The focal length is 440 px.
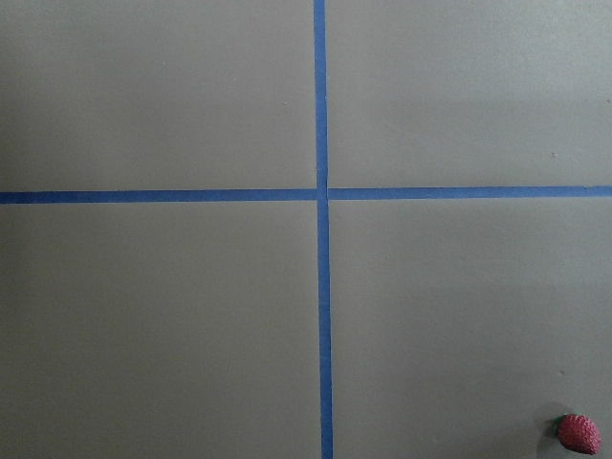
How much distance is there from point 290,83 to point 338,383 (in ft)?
0.848

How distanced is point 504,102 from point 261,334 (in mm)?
290

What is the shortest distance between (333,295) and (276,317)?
0.168 feet

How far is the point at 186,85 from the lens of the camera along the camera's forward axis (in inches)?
14.81

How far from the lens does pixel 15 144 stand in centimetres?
36.9

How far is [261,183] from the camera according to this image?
37.7 cm

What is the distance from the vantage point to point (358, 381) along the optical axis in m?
0.377

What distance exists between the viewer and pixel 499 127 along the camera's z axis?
0.388 meters

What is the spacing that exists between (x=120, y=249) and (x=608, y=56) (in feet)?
1.501

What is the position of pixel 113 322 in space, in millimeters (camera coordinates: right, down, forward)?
(-160, 75, 369)

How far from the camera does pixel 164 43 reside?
376 millimetres

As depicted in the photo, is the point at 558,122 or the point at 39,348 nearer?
the point at 39,348

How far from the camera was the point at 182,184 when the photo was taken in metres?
0.374

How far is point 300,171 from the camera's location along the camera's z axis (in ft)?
1.243

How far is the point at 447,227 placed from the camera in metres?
0.383

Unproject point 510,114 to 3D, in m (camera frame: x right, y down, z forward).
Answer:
(0.178, -0.103, 0.388)

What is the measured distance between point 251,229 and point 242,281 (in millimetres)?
44

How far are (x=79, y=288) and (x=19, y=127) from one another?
14.3 cm

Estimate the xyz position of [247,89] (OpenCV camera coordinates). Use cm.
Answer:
(-5.0, -12.1, 37.8)
